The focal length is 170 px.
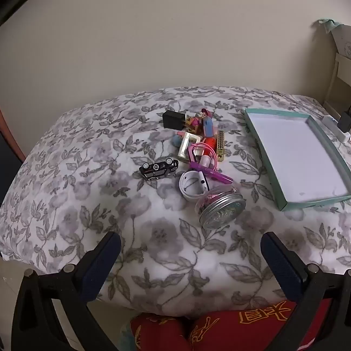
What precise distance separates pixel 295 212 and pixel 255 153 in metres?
0.152

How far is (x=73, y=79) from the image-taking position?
59.4 centimetres

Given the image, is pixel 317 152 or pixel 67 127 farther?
pixel 67 127

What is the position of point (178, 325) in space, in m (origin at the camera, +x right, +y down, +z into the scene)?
(-0.002, 0.195, 0.151)

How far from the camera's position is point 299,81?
0.479 metres

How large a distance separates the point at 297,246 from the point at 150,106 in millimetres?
552

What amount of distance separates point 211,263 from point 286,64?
2.444 feet

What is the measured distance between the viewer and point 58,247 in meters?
0.246

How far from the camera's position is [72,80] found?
59.9cm

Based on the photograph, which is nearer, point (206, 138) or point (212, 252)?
point (212, 252)

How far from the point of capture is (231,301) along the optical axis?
0.161 m

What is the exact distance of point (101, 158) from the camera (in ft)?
1.260

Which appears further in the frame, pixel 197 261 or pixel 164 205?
pixel 164 205

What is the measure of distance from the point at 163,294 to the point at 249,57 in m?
0.746

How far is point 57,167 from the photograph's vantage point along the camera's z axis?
1.322 ft

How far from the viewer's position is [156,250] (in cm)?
22.8

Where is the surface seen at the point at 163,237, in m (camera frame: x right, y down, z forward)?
(-0.019, 0.094, 0.240)
